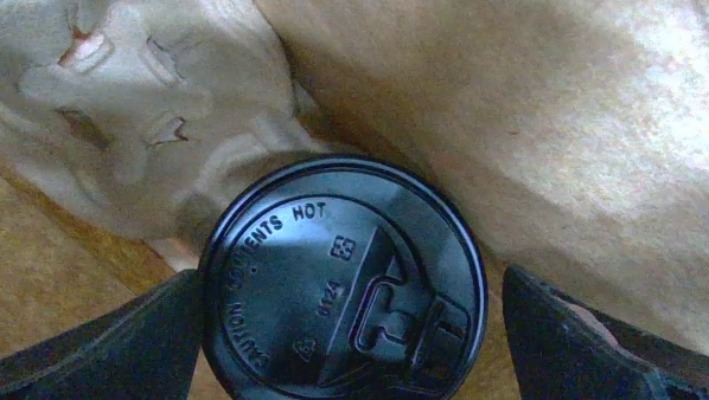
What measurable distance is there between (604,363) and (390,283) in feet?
0.23

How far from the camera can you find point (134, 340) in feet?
0.33

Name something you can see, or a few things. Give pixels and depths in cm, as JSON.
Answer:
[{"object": "coffee cup", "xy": [323, 323], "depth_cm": 14.5}]

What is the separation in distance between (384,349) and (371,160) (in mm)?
54

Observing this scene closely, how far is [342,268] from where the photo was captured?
0.15 metres

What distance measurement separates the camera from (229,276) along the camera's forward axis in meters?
0.14

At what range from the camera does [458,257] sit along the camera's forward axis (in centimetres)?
14.7

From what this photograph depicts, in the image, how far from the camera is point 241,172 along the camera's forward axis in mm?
163

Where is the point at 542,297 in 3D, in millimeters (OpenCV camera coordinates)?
(42, 22, 115)

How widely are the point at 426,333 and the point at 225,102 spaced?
9.1 centimetres

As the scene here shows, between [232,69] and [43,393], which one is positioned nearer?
[43,393]

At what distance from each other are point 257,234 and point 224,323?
0.087 feet

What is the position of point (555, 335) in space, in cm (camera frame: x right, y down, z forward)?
(4.2, 2.8, 10.5)

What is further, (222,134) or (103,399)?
(222,134)

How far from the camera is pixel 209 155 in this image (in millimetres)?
160

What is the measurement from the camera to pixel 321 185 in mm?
146

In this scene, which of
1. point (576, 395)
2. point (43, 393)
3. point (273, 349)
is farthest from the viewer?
point (273, 349)

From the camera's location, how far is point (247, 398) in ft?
0.47
